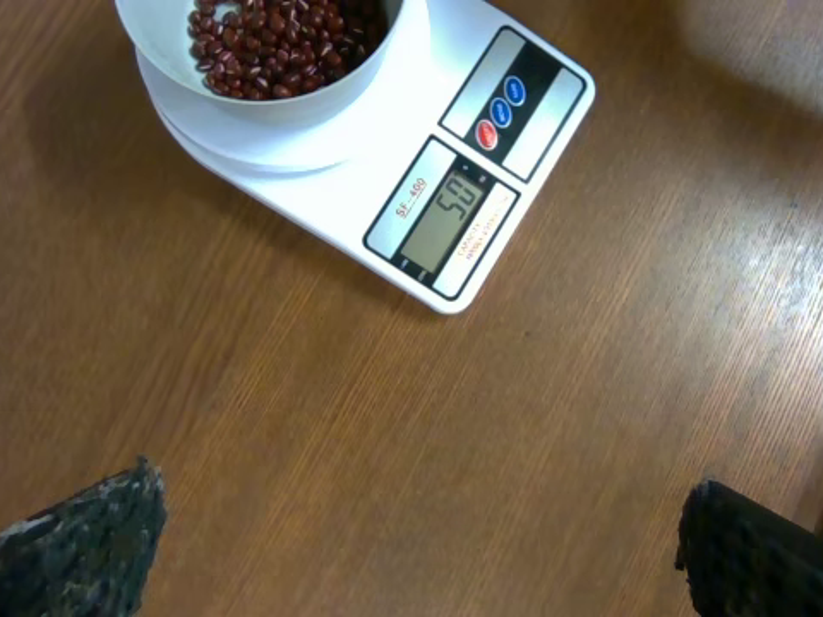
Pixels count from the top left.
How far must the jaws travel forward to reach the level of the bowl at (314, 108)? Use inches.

6.9

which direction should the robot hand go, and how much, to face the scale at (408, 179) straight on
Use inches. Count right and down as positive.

(-0.4, -0.3)

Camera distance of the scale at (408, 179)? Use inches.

11.1

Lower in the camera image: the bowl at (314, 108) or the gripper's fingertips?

the gripper's fingertips

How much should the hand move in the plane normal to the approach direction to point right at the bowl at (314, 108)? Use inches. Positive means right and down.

(-1.9, -1.8)

